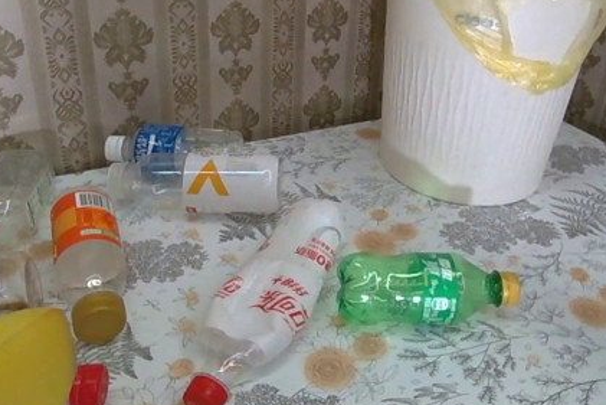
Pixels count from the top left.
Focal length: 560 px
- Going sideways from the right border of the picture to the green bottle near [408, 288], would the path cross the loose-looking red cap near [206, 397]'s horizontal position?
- No.
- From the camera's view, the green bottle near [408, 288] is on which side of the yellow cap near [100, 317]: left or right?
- Right.
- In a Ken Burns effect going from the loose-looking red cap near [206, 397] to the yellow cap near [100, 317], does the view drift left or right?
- Left.
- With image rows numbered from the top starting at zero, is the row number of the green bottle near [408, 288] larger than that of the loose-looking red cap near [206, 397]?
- No.
